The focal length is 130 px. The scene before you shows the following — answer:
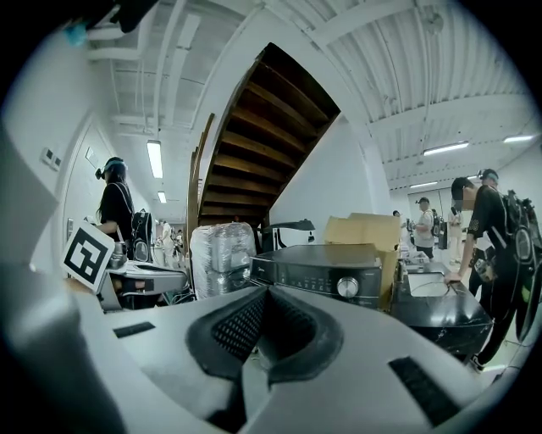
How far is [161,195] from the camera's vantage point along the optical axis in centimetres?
282.3

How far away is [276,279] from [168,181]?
3.590 metres

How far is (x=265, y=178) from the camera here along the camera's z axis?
1.825 m

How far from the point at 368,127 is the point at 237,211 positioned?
8.247 feet

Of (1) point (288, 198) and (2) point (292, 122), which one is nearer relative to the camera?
(2) point (292, 122)

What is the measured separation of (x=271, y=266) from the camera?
54.1 cm

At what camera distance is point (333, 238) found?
3.026ft

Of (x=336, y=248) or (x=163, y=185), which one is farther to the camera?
(x=163, y=185)

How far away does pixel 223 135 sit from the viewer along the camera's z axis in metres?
1.090

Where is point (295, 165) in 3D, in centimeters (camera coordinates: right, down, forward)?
(35.7, -84.4, 181.0)

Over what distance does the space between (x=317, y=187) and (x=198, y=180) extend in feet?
5.560

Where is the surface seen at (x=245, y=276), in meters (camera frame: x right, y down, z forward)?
(-0.236, 0.495, 1.089)

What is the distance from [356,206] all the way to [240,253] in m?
1.365

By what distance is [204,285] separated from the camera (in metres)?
0.969

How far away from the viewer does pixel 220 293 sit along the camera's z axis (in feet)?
3.098

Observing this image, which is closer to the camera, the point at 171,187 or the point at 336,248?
the point at 336,248

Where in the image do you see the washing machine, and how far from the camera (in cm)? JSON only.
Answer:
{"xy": [322, 267], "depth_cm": 39.8}

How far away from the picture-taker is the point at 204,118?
44.53 inches
